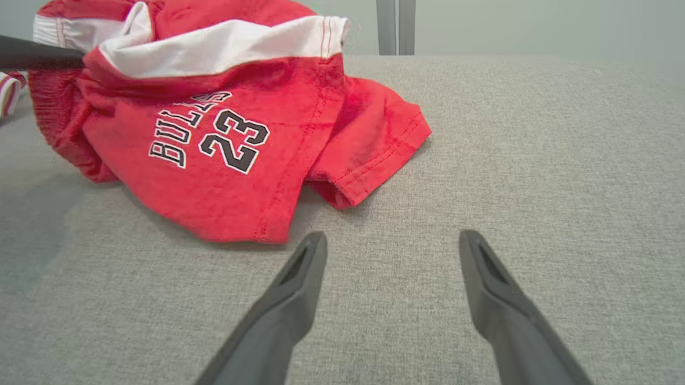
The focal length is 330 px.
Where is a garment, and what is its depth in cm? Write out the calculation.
Pixel: (218, 108)
Edges: (35, 108), (424, 118)
Size in the image = sqrt((424 - 35)^2 + (118 - 108)^2) = 389 px
True size ≈ 26.4 cm
Depth = focal length * true size / size in the image = 330 * 26.4 / 389 = 22.4 cm
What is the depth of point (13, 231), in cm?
21.4
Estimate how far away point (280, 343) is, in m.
0.073
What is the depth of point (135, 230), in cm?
20.7
